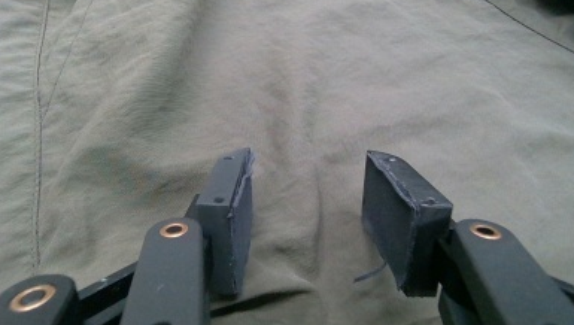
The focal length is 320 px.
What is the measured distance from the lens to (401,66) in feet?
0.53

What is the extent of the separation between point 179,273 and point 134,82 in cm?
9.6

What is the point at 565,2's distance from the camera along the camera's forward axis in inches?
8.29

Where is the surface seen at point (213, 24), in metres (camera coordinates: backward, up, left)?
(-0.159, 0.069, 0.036)

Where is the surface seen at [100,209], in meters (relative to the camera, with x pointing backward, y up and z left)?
(-0.095, -0.014, 0.055)

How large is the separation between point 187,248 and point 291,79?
0.338ft

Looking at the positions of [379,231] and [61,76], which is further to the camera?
[61,76]

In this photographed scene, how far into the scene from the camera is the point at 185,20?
5.87 inches

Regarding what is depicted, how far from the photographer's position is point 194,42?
0.15 meters

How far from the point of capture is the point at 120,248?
88mm

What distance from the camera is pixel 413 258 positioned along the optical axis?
2.87 inches

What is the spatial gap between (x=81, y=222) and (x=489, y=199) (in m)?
0.14

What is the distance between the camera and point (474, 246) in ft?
0.21

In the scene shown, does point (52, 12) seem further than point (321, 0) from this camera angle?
No

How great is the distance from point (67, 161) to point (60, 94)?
0.104 ft

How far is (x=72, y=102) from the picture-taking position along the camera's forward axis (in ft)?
0.40

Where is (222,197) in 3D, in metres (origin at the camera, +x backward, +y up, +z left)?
(-0.074, -0.008, 0.015)

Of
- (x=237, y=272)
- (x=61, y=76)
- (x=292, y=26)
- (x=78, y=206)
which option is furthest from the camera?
(x=292, y=26)

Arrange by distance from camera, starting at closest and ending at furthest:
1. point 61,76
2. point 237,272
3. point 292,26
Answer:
point 237,272 → point 61,76 → point 292,26

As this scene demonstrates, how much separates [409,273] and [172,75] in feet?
0.38

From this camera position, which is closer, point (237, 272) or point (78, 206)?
point (237, 272)

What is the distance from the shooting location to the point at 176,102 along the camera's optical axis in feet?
0.43

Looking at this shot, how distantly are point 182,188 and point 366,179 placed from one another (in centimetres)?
5.6
